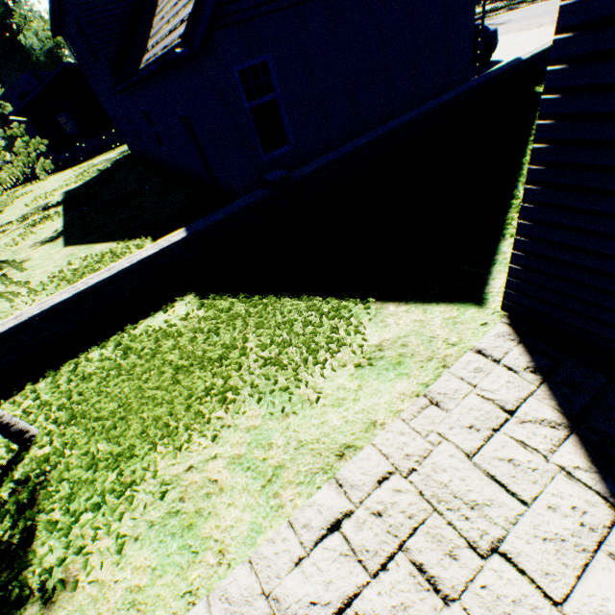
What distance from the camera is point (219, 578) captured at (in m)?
2.42

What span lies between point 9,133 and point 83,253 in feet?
23.7

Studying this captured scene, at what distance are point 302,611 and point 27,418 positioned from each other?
4425 mm

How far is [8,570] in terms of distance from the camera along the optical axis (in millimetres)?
2887

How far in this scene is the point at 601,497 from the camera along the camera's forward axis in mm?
2188

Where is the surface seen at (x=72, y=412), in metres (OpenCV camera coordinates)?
(-3.16, 1.42, 4.14)

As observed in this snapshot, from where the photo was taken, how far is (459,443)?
2682mm

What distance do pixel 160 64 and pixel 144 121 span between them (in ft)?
25.9

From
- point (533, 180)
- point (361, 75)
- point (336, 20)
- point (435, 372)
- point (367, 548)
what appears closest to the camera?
point (367, 548)

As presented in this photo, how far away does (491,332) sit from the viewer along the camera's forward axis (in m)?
3.43

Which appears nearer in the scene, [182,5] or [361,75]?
[182,5]

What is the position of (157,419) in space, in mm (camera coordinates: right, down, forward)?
(-1802, 1342, 3686)

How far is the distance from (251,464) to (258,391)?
0.81 metres

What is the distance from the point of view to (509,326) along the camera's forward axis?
3422mm

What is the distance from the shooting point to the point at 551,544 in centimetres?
208

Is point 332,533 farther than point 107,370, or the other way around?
point 107,370

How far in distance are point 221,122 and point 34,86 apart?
65.9m

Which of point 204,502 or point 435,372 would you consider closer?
point 204,502

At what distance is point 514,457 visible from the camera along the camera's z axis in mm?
2498

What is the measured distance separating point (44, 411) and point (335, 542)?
4.33 metres

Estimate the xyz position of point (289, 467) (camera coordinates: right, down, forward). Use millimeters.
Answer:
(-168, 1514, 2910)

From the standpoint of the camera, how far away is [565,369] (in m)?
2.91

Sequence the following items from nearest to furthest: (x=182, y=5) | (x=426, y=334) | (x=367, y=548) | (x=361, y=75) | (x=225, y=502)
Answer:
(x=367, y=548), (x=225, y=502), (x=426, y=334), (x=182, y=5), (x=361, y=75)
